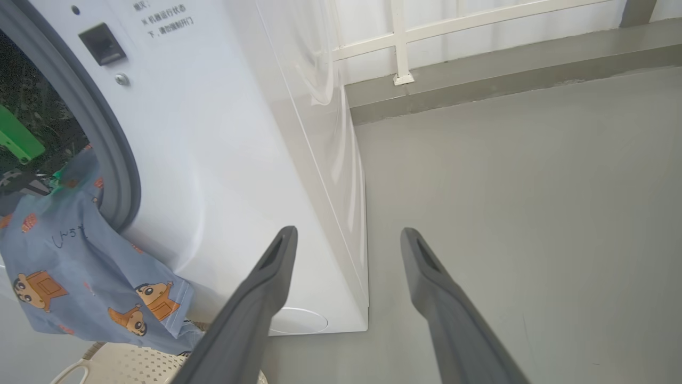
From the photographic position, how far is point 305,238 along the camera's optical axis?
22.6 cm

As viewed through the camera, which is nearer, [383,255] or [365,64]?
[383,255]

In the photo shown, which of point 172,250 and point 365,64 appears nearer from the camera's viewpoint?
point 172,250

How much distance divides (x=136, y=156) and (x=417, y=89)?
694mm

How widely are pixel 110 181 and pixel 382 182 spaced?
0.49 m

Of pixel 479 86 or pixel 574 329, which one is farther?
pixel 479 86

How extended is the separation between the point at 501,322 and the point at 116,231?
0.48m

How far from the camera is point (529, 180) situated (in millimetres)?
504

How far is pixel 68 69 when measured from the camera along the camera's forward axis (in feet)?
0.51

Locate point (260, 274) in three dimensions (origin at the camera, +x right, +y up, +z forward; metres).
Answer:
(-0.025, -0.026, 0.081)

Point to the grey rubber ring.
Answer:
(114,155)

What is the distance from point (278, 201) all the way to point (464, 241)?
0.37m

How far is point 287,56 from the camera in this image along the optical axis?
0.18 m

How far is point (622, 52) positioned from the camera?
62.3 centimetres

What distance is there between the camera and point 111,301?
0.865 ft

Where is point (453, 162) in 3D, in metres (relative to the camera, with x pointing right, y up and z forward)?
(0.253, 0.063, 0.592)

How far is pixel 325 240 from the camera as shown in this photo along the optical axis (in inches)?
8.91

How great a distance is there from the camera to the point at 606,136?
20.69 inches
